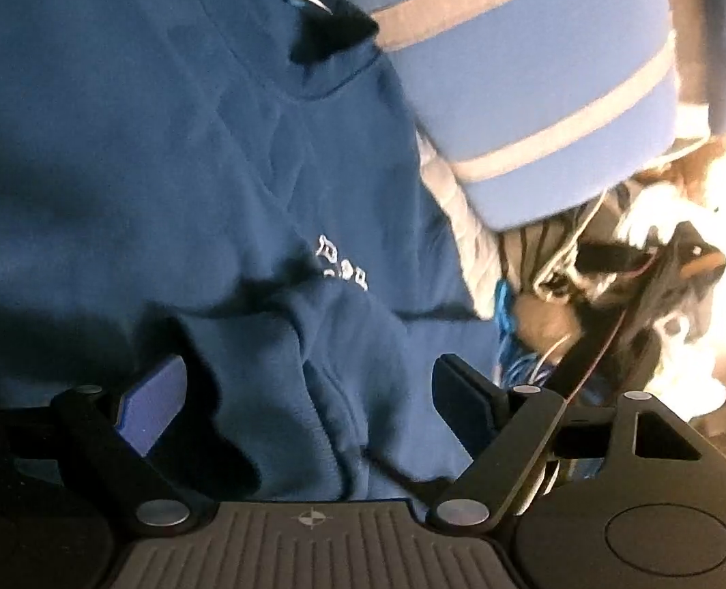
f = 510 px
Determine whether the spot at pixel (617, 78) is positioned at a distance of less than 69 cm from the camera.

yes

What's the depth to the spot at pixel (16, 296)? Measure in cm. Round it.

11 cm

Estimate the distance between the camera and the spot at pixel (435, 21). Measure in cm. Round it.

34 cm

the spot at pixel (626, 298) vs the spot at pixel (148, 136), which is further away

the spot at pixel (626, 298)

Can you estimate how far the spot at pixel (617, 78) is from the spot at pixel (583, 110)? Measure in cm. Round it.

5 cm

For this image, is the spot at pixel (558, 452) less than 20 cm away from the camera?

yes

